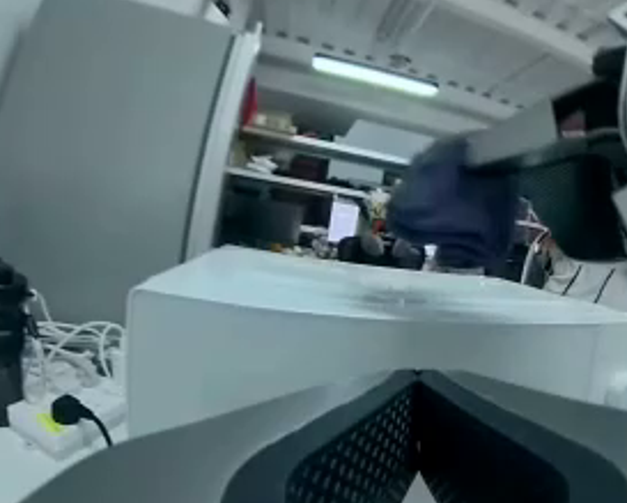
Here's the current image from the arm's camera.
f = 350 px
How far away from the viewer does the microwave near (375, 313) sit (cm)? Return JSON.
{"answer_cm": 23.2}

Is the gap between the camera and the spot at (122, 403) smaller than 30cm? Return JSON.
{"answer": false}

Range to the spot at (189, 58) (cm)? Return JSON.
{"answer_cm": 74.6}

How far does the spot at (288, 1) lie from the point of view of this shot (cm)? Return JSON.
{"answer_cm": 266.2}

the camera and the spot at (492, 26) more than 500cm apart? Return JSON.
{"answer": false}

